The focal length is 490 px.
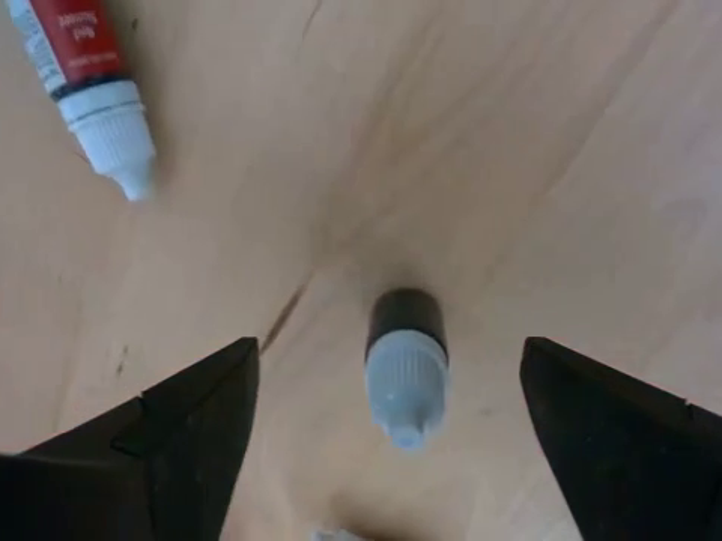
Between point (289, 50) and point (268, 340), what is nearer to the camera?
point (289, 50)

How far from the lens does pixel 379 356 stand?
0.10 metres

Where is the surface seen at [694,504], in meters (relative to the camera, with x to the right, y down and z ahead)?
(0.037, 0.026, 0.055)

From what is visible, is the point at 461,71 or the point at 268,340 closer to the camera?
the point at 461,71

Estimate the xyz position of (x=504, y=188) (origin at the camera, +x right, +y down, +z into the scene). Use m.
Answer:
(0.034, -0.019, 0.117)

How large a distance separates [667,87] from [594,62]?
0.054 feet

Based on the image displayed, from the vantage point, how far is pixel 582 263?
0.12 m

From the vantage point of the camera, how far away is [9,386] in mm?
147

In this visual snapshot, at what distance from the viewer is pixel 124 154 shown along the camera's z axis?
106mm

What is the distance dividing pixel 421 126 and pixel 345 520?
12.3 centimetres

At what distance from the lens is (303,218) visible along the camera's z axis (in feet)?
0.40

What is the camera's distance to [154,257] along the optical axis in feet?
0.42

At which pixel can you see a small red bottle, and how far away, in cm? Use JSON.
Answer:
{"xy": [78, 62], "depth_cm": 9.7}

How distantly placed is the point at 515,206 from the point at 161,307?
0.10m

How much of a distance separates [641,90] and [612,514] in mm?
87

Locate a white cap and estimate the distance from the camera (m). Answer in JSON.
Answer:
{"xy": [405, 365], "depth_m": 0.099}

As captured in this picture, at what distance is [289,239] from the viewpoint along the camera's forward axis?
0.12 metres

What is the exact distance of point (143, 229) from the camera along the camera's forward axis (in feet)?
0.41

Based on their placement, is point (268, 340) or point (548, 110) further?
point (268, 340)
